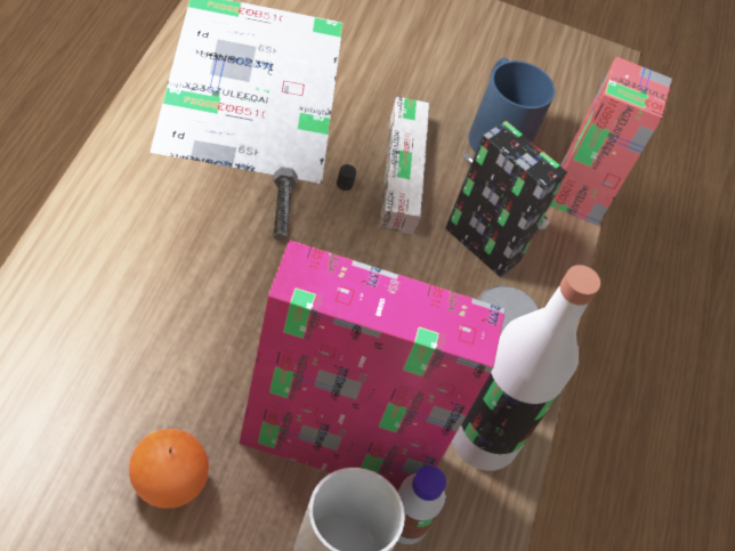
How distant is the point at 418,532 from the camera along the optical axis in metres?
1.014

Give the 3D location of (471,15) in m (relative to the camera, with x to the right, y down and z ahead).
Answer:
(0.151, -0.377, 1.527)

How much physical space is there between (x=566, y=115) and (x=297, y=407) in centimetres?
66.8

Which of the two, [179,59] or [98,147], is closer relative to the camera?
[98,147]

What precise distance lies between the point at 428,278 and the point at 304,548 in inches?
15.52

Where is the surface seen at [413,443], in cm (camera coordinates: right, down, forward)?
(4.3, 15.7, 97.9)

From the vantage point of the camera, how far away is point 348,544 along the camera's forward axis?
3.356 feet

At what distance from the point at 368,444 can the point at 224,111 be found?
525 mm

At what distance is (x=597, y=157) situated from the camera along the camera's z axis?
4.109 feet

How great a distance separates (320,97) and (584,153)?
354 millimetres

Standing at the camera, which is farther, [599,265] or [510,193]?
[599,265]

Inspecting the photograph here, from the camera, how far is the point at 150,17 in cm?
257.3

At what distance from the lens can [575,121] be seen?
56.69 inches

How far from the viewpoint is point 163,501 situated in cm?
97.4

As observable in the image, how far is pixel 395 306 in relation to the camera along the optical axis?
2.846 ft

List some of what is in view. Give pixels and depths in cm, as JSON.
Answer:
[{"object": "box", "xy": [611, 139], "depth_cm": 122.5}, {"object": "bolt", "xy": [284, 187], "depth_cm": 124.9}, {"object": "bottle", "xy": [526, 375], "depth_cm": 95.3}, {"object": "mug", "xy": [518, 90], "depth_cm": 136.1}]

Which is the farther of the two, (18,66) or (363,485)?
(18,66)

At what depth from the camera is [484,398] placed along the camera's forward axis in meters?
1.020
